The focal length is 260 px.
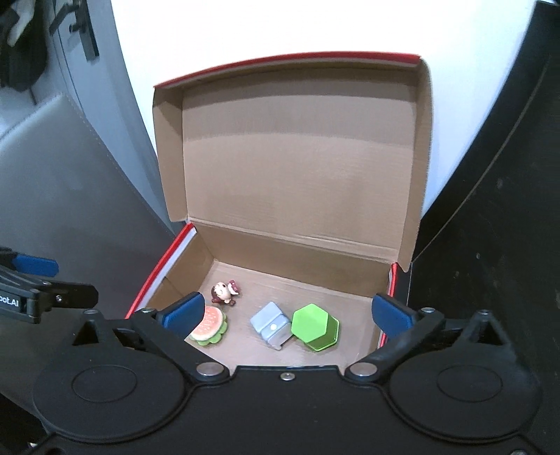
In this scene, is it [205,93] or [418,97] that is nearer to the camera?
[418,97]

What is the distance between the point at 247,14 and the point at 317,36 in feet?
0.282

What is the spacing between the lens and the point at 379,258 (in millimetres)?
288

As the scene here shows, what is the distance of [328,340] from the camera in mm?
317

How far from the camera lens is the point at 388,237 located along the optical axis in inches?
10.79

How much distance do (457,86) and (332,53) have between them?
13.0cm

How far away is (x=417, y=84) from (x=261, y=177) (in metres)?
0.206

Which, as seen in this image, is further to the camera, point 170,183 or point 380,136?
point 170,183

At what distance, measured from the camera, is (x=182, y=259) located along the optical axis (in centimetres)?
38.8

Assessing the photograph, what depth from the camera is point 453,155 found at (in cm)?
24.3

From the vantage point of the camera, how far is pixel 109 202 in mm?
317

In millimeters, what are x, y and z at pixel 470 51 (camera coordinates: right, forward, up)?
(173, 158, 167)

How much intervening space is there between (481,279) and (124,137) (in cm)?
59.3

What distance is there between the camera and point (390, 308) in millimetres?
102

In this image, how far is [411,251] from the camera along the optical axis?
0.243m

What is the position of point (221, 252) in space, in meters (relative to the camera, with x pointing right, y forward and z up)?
(-0.114, 0.436, -0.043)

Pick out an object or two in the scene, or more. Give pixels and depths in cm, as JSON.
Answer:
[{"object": "white wall", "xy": [280, 27], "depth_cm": 21.9}, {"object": "grey-blue block", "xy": [271, 323], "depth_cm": 32.7}, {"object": "burger toy", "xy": [209, 326], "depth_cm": 34.7}, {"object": "open red cardboard box", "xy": [298, 276], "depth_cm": 39.7}, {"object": "green hexagonal tin", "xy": [315, 331], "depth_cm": 30.2}]

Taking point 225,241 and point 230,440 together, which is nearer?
point 230,440
